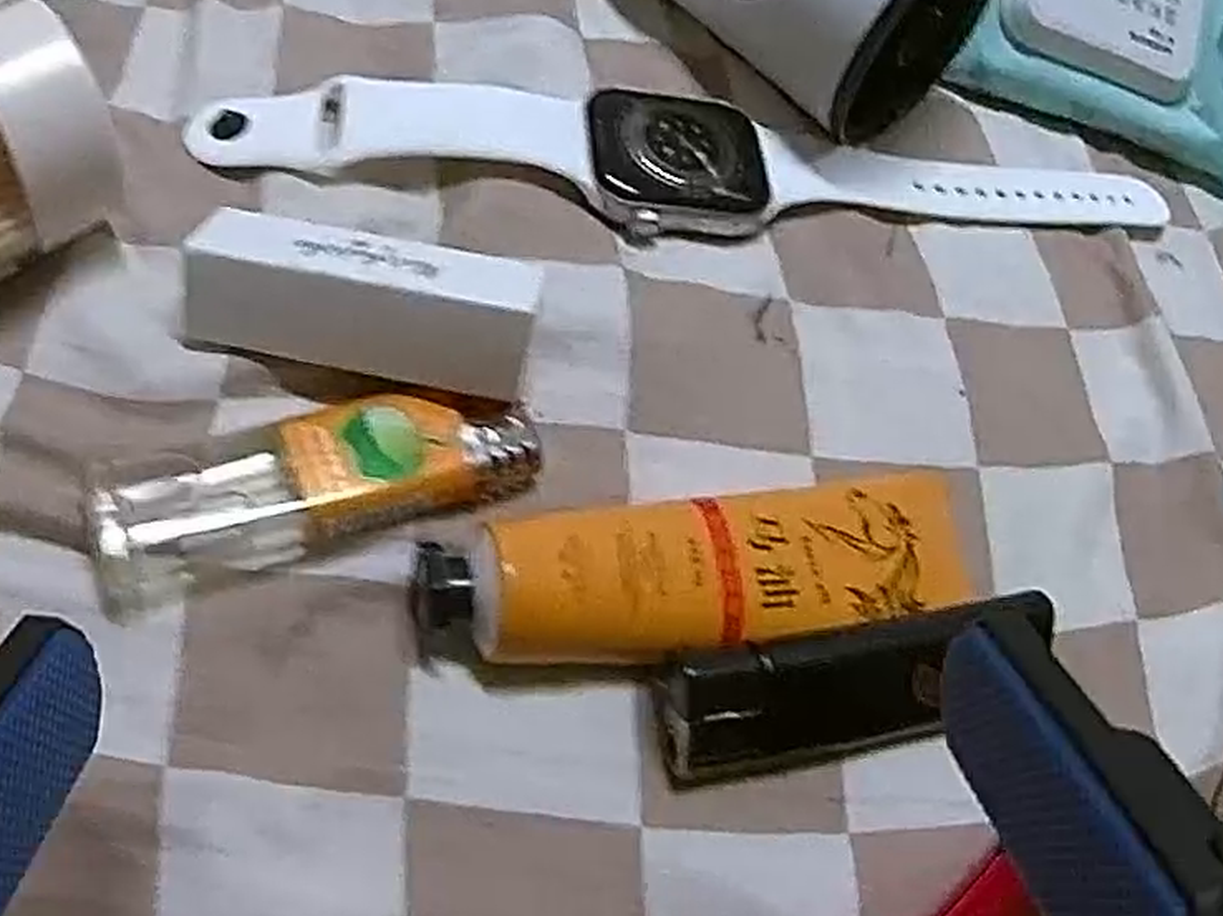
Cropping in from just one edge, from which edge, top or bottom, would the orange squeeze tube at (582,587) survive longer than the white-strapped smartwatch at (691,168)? top
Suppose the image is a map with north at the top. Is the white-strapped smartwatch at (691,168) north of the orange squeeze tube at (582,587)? yes
